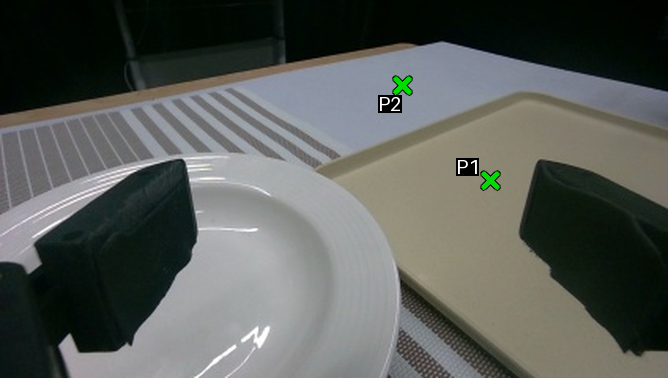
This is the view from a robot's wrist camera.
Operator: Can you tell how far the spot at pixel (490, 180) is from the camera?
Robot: ~29.7 centimeters.
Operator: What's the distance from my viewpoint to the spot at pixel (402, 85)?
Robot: ~50.4 centimeters.
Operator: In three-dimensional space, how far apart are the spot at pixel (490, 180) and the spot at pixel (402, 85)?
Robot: ~25.5 centimeters.
